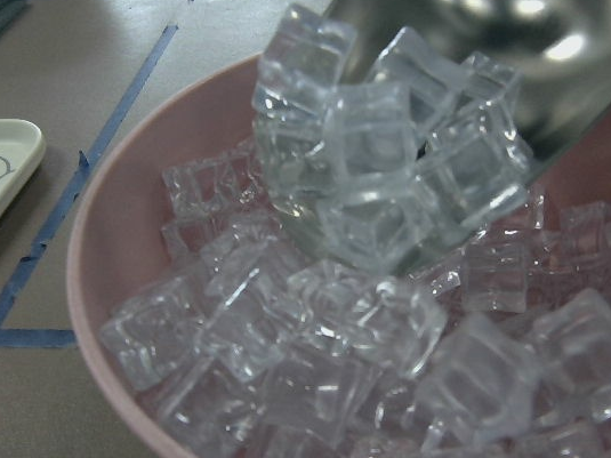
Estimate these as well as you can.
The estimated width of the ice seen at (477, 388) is 2.9 centimetres.
